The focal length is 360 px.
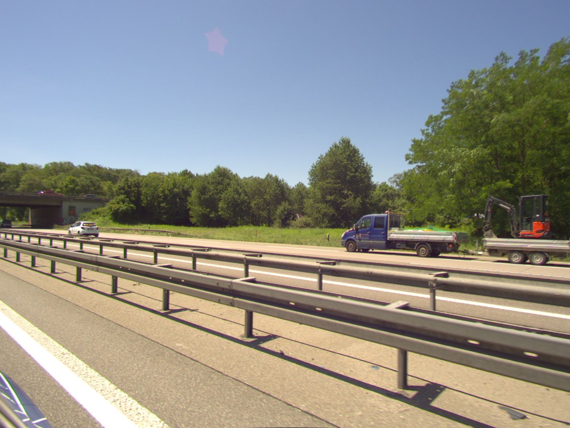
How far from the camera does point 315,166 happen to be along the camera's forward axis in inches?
2343

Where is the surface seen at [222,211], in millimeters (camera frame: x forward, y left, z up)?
(72919, 12670, 562)

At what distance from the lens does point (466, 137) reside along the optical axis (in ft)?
82.1

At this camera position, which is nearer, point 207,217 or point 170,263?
point 170,263

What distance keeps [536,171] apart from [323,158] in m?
36.6

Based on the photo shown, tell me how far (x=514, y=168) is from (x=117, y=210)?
243 feet

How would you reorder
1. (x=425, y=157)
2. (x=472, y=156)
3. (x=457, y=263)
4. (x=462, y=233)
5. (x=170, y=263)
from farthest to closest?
(x=425, y=157)
(x=472, y=156)
(x=462, y=233)
(x=457, y=263)
(x=170, y=263)

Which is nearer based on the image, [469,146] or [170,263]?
[170,263]

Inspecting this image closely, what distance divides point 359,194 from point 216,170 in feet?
114

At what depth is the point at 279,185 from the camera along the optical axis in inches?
3062

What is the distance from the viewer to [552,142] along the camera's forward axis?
926 inches

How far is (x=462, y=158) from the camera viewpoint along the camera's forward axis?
971 inches

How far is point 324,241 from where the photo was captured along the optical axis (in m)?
28.2

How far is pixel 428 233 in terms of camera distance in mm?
18104

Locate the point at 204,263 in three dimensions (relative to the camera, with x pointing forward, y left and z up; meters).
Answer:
(12.75, 2.86, -1.73)

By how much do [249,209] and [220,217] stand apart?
6890mm

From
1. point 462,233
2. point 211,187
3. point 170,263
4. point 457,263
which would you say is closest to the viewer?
point 170,263

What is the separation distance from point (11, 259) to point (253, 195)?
215ft

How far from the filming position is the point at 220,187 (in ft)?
247

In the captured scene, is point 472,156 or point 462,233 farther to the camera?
point 472,156

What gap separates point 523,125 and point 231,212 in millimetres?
56613

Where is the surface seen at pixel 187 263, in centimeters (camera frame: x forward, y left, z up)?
(1261, 344, -170)

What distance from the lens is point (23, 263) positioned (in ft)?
39.9
